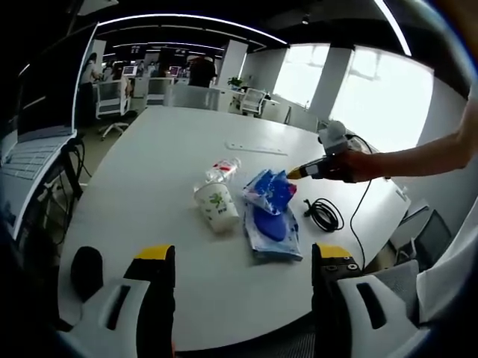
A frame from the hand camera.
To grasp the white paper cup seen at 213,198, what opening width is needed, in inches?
2.4in
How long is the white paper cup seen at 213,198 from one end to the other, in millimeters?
95mm
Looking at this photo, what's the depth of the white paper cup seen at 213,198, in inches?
11.2in
